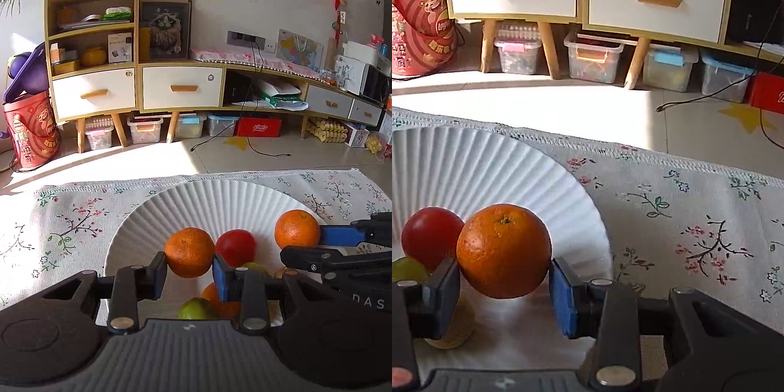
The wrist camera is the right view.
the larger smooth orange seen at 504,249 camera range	12.7 centimeters
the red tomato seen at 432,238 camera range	18.1 centimeters
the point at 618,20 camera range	93.9 centimeters
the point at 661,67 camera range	106.2 centimeters
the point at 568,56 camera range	110.6 centimeters
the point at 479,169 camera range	22.9 centimeters
